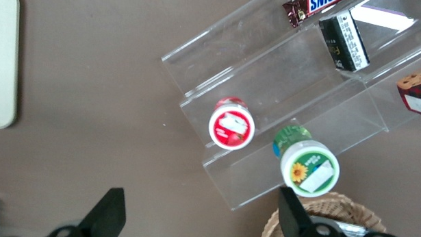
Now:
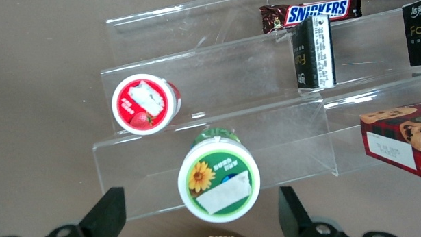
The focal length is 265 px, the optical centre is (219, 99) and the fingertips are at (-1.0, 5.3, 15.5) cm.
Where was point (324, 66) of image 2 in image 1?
[356, 52]
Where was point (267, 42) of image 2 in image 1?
[300, 37]
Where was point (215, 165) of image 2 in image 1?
[305, 162]
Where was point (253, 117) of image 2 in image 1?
[311, 108]
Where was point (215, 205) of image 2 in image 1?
[313, 186]
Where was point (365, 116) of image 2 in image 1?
[400, 82]
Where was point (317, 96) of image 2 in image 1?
[357, 78]
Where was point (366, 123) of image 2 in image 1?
[403, 89]
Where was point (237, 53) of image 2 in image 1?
[278, 55]
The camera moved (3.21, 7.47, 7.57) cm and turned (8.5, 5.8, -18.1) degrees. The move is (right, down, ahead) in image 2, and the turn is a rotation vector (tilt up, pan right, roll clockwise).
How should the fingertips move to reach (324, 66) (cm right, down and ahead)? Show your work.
Same point in image 1: (356, 52)
Lens distortion: small
Without the rotation = (356, 52) rotated by (-8.5, -5.8, 18.1) degrees = (325, 131)
Disparity in y = 131 − 66 = 65 px
Pixels from centre = 131 − 99 = 32 px
Depth = (focal length × move down − pixels from centre × move ahead) ÷ disparity = (265 × 7.47 − 32 × 7.57) ÷ 65 = (1979.55 − 242.24) ÷ 65 = 1737.31 ÷ 65 = 26.7 cm
Right of the camera = (x − centre x) × depth ÷ focal length = (324 − 219) × 26.7 ÷ 265 = 10.6 cm
Down from the camera = (y − centre y) × depth ÷ focal length = (66 − 99) × 26.7 ÷ 265 = -3.3 cm
From the fingertips = (right, down, depth) − fingertips = (10.6, -3.3, 26.7) − (-1.0, 5.3, 15.5) = (11.6, -8.6, 11.2) cm
Would closing now pinch that exact spot? no
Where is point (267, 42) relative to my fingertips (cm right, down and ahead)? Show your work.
Same point in image 1: (300, 37)
Lens distortion: small
Without the rotation = (300, 37) rotated by (-8.5, -5.8, 18.1) degrees = (279, 101)
Disparity in y = 101 − 42 = 59 px
Pixels from centre = 101 − 99 = 2 px
Depth = (focal length × move down − pixels from centre × move ahead) ÷ disparity = (265 × 7.47 − 2 × 7.57) ÷ 59 = (1979.55 − 15.14) ÷ 59 = 1964.41 ÷ 59 = 33.3 cm
Right of the camera = (x − centre x) × depth ÷ focal length = (267 − 219) × 33.3 ÷ 265 = 6.0 cm
Down from the camera = (y − centre y) × depth ÷ focal length = (42 − 99) × 33.3 ÷ 265 = -7.2 cm
From the fingertips = (right, down, depth) − fingertips = (6.0, -7.2, 33.3) − (-1.0, 5.3, 15.5) = (7.0, -12.5, 17.8) cm
Would closing now pinch that exact spot? no
